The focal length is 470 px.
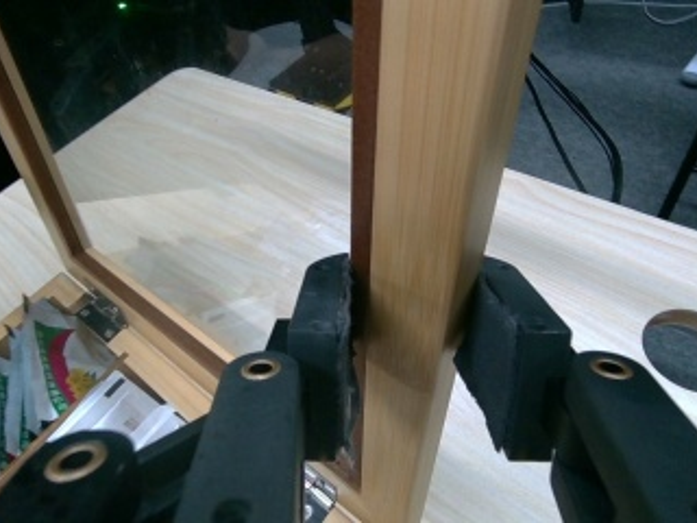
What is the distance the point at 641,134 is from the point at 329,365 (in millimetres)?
1411

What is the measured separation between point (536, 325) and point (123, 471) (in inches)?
2.41

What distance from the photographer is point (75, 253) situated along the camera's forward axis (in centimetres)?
24.7

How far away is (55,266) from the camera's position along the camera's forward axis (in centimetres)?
38.0

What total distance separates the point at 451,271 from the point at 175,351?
6.52 inches

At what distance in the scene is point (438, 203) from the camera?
0.233 feet

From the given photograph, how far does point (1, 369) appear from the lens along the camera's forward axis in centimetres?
24.0

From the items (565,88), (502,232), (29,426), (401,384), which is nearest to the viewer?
(401,384)

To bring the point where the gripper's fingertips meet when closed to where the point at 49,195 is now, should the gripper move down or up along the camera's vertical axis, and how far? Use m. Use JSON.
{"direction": "up", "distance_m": 0.040}

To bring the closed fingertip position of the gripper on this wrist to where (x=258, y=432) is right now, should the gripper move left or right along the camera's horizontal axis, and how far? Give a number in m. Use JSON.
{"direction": "left", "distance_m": 0.024}

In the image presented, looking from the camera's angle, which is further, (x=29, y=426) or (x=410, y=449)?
(x=29, y=426)

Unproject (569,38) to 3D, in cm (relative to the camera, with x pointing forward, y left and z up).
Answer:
(151.7, -72.5, 73.2)

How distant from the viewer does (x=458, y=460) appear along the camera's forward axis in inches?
9.36

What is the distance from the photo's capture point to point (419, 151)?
6.8 cm

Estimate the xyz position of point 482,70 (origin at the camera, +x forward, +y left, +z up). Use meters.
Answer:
(0.060, -0.017, 0.024)

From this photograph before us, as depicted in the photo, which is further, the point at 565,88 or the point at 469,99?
the point at 565,88

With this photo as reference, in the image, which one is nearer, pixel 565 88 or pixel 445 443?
pixel 445 443

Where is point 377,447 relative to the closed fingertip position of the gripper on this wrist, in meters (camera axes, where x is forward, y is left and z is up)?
(0.008, 0.005, -0.039)

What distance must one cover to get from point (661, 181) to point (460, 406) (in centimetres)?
112.2

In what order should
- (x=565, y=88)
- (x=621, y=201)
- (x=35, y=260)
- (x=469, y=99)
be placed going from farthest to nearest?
1. (x=565, y=88)
2. (x=621, y=201)
3. (x=35, y=260)
4. (x=469, y=99)

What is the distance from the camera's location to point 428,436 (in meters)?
0.107

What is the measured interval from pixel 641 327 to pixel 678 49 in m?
1.544

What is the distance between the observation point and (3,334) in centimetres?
24.6

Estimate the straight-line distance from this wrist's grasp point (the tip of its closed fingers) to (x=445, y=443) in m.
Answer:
0.162

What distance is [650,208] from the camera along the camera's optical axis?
1.062 m

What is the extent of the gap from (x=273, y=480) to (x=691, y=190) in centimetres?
130.9

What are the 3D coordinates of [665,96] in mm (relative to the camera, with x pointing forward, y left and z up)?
(1266, -875, 454)
